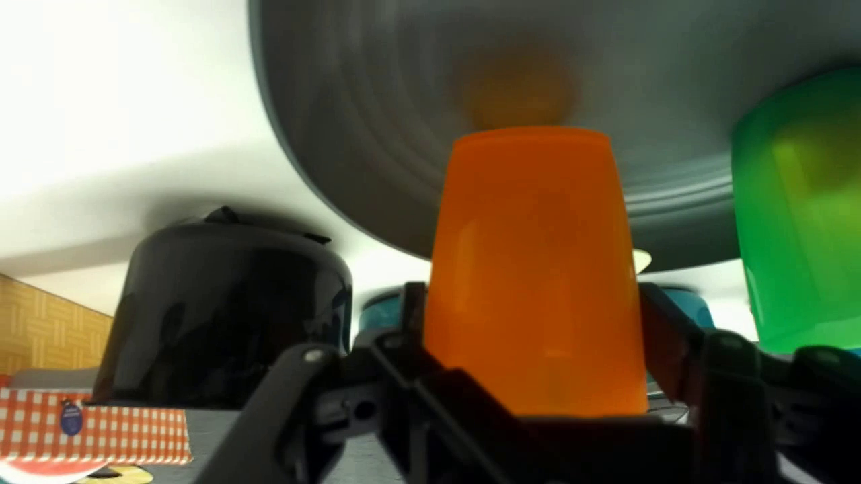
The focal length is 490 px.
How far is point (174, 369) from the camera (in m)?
0.195
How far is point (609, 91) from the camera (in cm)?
16.6
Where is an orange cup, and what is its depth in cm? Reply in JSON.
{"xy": [534, 268], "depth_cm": 13.4}
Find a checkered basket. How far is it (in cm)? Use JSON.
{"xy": [101, 427], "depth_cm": 32.6}
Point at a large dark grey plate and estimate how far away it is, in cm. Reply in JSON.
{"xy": [349, 134], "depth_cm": 16.0}
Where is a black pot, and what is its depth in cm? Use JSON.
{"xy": [229, 316], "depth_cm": 20.6}
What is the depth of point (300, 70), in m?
0.121
